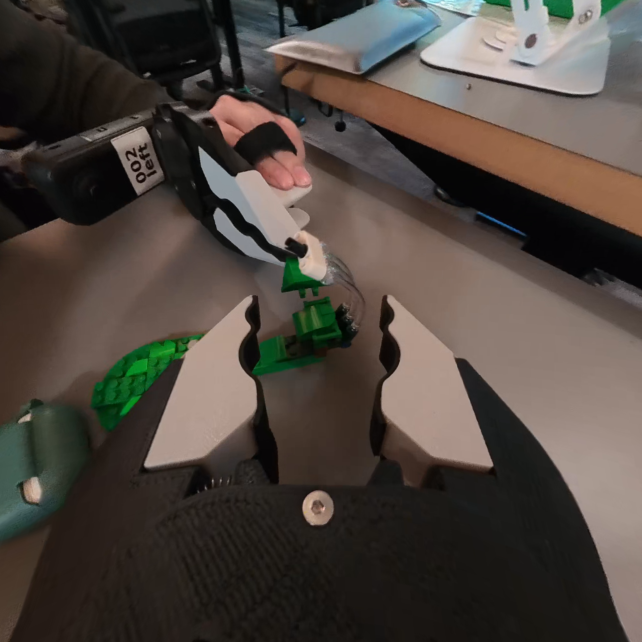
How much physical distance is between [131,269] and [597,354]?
0.365m

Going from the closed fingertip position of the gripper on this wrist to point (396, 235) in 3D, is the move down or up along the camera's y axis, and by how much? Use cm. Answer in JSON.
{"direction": "up", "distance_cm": 6.7}

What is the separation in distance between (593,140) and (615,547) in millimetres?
255

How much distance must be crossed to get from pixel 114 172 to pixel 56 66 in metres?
0.197

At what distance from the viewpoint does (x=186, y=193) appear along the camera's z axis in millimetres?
217

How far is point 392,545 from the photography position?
0.045 meters

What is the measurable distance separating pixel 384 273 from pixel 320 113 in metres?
2.208

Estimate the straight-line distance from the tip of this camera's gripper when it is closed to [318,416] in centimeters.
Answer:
7.4

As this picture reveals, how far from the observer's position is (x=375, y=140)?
5.685 ft

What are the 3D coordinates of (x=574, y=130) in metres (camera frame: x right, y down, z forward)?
(0.191, -0.144, 0.203)

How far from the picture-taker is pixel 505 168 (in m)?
0.217

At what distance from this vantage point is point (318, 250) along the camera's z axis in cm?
11.9

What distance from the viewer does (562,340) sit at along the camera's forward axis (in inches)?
7.67

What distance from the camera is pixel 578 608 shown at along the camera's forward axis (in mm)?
42

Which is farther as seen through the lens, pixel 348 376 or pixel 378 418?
pixel 348 376

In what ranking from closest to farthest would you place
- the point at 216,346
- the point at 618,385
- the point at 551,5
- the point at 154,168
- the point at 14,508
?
the point at 216,346 → the point at 14,508 → the point at 618,385 → the point at 154,168 → the point at 551,5

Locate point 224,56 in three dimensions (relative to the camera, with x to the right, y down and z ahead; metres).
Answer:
(-0.841, -2.319, 2.357)

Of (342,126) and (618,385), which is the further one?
(342,126)

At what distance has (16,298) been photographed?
214 mm

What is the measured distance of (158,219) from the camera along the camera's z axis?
0.265 meters

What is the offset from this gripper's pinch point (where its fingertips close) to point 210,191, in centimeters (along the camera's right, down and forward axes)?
(-8.4, -8.5, 5.2)

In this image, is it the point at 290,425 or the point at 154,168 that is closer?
the point at 290,425

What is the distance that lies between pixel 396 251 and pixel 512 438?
200 millimetres

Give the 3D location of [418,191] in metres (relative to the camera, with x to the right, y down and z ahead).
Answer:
(0.505, -0.671, 1.395)

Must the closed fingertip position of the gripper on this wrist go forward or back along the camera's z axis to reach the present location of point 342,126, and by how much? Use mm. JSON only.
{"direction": "forward", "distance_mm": 284}

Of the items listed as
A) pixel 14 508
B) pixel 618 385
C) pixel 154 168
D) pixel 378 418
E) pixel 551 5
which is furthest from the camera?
pixel 551 5

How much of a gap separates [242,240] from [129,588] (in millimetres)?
185
